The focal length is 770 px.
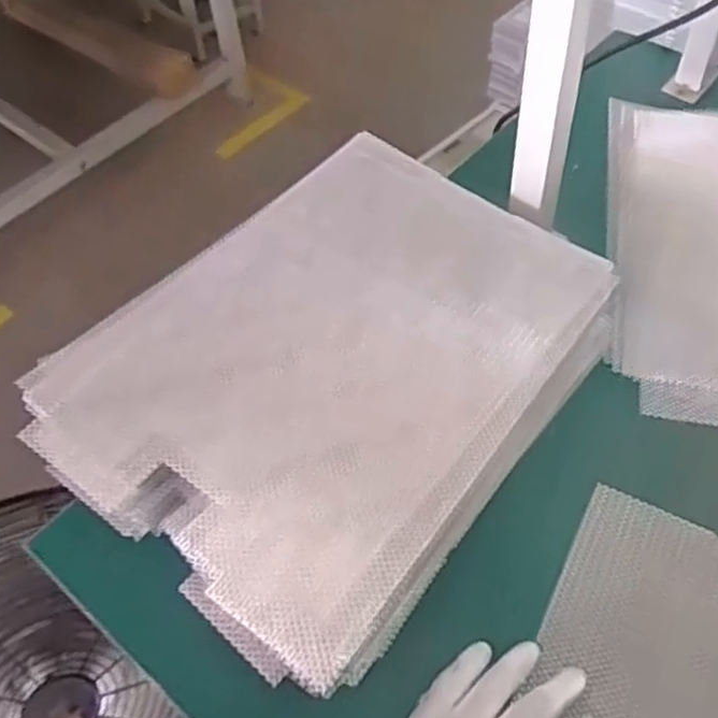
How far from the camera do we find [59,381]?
1.768 feet

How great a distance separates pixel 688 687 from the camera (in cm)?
50.8

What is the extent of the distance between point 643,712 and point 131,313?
433 millimetres

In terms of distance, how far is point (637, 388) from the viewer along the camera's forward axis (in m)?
0.592

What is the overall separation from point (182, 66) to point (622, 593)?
1578 mm

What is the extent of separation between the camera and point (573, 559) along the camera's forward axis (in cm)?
53.4

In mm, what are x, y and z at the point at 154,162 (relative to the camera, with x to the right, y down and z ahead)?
(-460, -450, 1788)

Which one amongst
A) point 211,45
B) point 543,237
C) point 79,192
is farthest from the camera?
point 211,45

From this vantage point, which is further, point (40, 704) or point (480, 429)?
point (40, 704)

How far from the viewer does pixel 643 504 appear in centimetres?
55.3

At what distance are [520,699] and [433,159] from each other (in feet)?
2.845

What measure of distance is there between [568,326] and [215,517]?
262 millimetres

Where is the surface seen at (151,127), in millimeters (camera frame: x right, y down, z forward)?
(-468, -530, 1780)

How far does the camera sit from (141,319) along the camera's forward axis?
0.558 m

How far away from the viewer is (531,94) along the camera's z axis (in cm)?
52.6

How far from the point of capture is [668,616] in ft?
1.716

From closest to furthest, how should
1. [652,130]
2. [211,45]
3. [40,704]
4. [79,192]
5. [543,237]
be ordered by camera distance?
1. [543,237]
2. [652,130]
3. [40,704]
4. [79,192]
5. [211,45]

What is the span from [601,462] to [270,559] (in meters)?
0.254

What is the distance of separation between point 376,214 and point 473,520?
0.786 feet

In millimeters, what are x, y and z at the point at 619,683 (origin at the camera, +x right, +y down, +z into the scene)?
(167, 205, 498)

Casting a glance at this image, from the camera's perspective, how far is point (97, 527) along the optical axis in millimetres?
560

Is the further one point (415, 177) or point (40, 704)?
point (40, 704)
